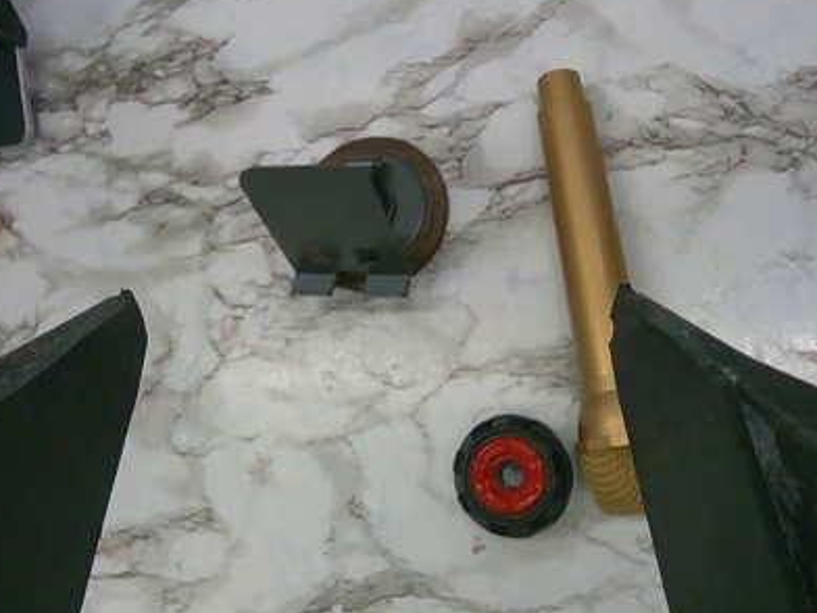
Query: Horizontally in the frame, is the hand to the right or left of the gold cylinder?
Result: left
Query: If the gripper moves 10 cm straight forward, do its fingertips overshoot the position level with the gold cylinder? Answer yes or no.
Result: no
